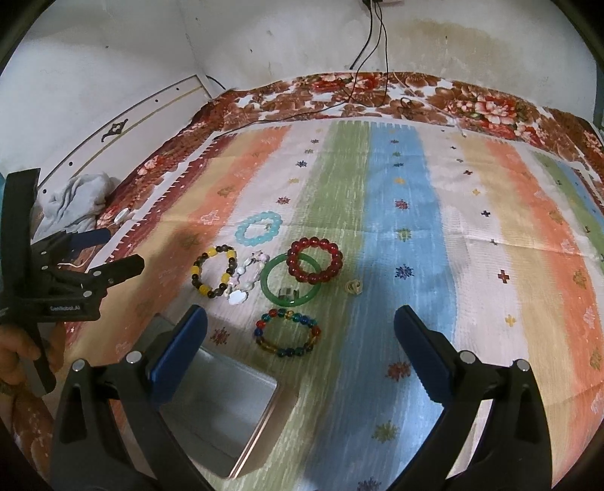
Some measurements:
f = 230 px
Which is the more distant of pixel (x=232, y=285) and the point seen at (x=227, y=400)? pixel (x=232, y=285)
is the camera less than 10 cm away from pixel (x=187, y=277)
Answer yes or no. no
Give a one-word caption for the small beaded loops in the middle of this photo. Bracelets
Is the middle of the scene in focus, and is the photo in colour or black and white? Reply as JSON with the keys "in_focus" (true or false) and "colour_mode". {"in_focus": true, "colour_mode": "colour"}
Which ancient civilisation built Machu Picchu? The Inca
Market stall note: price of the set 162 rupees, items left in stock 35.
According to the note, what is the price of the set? The set is priced at 162 rupees.
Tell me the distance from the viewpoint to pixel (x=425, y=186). approximately 34.4 cm
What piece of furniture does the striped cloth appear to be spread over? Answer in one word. Bed
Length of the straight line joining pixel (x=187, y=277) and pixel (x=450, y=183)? approximately 45.4 cm
